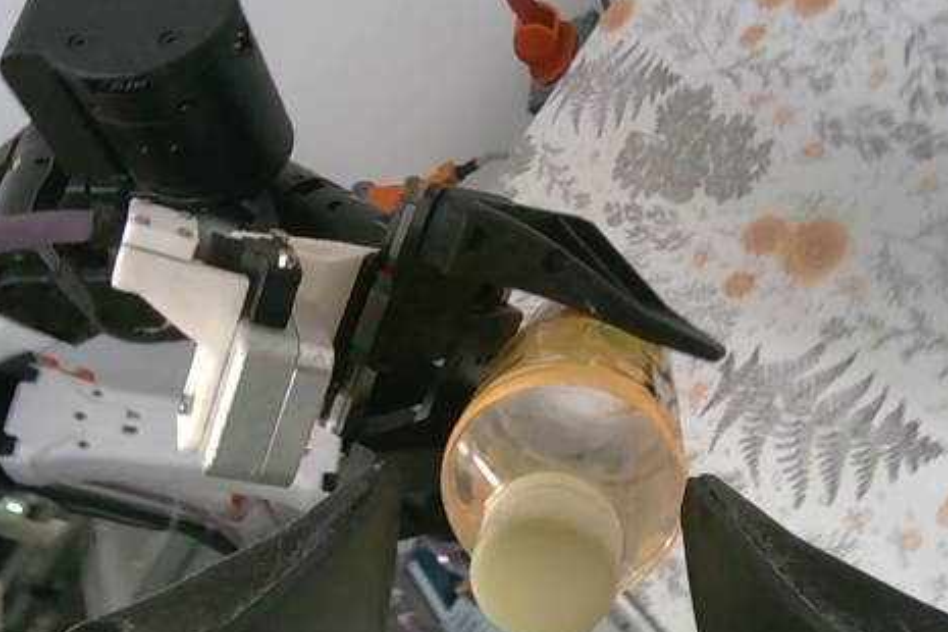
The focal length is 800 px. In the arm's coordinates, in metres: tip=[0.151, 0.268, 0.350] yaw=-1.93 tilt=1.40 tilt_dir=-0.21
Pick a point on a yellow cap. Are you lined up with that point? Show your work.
Yellow cap: pixel (545, 555)
Where the gripper would land if it went straight down: (576, 500)
Gap right in the picture ≈ -0.007 m
Gap up in the picture ≈ -0.010 m
Picture right, in the arm's axes = (cos(yaw), sin(yaw)) = (cos(-1.93), sin(-1.93)) = (-0.352, -0.936)
Picture up, in the arm's axes = (-sin(yaw), cos(yaw)) = (0.936, -0.352)
Move = gap right × picture right + gap up × picture up = -0.007 × (-0.352, -0.936) + (-0.010) × (0.936, -0.352) = (-0.007, 0.010) m
New position = tip + move = (0.151, 0.268) + (-0.007, 0.010) = (0.144, 0.278) m
Distance to move = √((-0.007)² + 0.010²) = 0.012 m
Lined up (within 0.02 m)? 0.012 < 0.02, so yes
